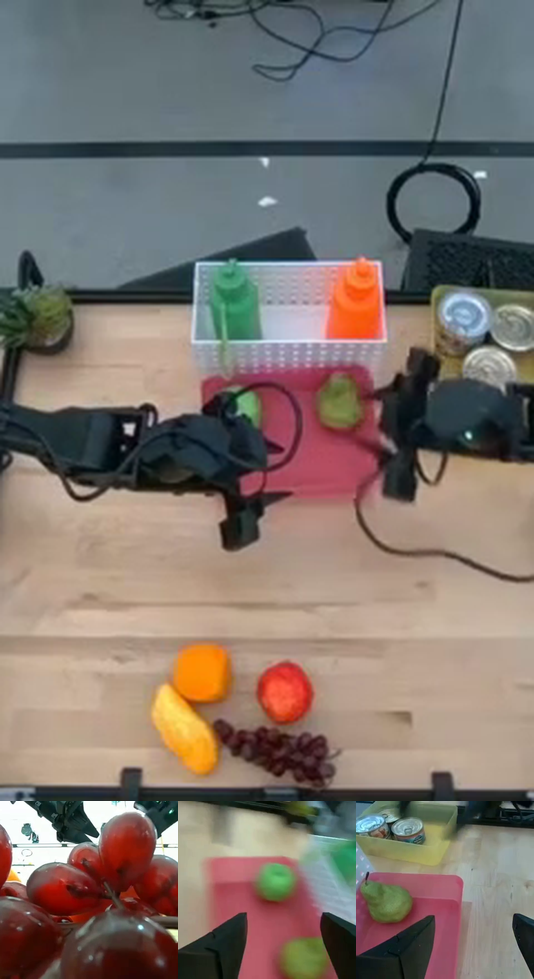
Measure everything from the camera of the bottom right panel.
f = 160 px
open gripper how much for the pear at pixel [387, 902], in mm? 87
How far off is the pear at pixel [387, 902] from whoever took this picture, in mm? 268
